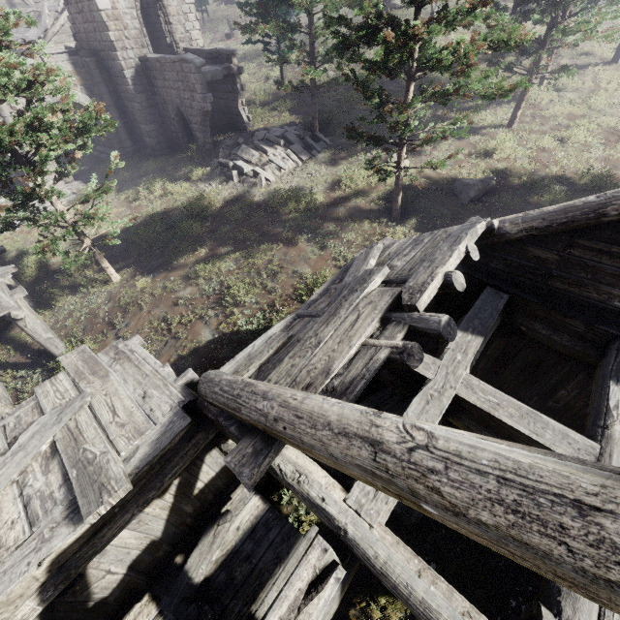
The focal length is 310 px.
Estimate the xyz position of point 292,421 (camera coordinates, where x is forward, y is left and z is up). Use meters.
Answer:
(2.51, 0.14, -0.90)

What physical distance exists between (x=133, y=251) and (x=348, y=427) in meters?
16.0

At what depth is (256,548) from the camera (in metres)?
5.57

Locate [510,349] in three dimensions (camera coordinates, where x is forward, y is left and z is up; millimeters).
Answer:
(6328, -4084, -801)

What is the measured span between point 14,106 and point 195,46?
11282 millimetres

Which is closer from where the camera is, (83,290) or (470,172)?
(83,290)

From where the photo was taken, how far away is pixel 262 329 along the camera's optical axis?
10.2 metres

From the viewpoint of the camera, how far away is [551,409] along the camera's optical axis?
6625 millimetres

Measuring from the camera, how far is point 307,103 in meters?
21.9

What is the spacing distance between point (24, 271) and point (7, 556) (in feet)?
56.8

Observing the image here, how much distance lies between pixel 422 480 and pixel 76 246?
19734 millimetres

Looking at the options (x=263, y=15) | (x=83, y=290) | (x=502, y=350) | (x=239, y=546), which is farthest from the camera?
(x=263, y=15)

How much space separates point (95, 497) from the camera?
335 centimetres

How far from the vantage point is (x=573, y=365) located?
18.4 ft

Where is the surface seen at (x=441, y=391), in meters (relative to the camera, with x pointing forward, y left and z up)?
(4.12, -1.74, -1.09)

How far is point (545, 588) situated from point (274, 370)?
340cm

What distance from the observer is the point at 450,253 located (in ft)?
14.3

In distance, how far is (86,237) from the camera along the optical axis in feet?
38.8

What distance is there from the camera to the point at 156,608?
509 centimetres

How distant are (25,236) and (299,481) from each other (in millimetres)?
22191

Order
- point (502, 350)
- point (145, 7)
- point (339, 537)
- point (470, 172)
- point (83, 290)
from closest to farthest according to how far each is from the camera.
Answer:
point (339, 537), point (502, 350), point (83, 290), point (470, 172), point (145, 7)

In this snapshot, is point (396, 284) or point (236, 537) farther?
point (236, 537)

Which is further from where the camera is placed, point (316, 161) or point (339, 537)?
point (316, 161)
